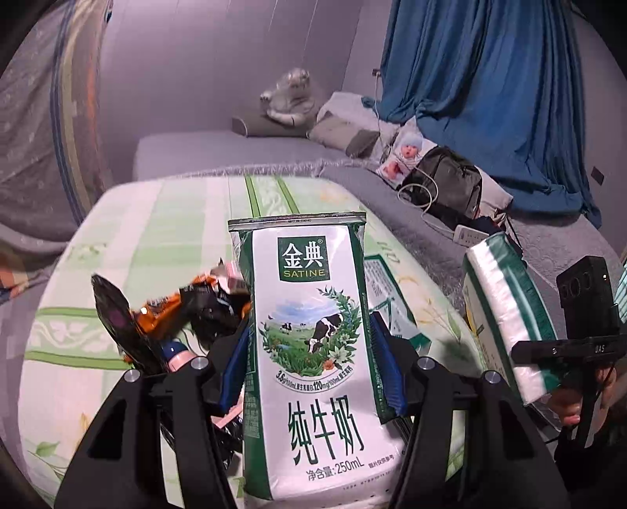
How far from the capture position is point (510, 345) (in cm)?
13.4

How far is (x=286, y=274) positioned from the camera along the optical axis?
11.7cm

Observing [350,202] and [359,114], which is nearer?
[350,202]

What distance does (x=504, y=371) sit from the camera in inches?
5.20

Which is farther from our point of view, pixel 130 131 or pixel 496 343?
pixel 130 131

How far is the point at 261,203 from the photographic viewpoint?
541 mm

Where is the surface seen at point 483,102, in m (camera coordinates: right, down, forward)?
(1.208, -1.082, 1.128)

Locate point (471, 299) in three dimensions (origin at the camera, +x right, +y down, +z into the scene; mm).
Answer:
(148, 42, 189)

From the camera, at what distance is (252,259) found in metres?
0.12

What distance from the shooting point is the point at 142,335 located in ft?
0.56

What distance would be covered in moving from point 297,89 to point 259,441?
6.828 feet

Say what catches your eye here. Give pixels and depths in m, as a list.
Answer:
- orange wrapper (164, 309): 0.236 m
- green-and-white milk carton (309, 313): 0.106 m
- green flowered tablecloth (157, 235): 0.384 m
- dark bag (447, 184): 1.089 m
- black bag (117, 313): 0.145 m
- pink tube (178, 358): 0.192 m

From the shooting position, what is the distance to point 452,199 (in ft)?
3.44

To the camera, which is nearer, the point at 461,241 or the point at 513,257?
the point at 513,257

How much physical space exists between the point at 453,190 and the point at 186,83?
191.9 cm

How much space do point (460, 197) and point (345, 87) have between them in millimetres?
1898

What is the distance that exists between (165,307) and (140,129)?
1.80 meters

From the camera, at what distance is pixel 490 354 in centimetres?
15.7
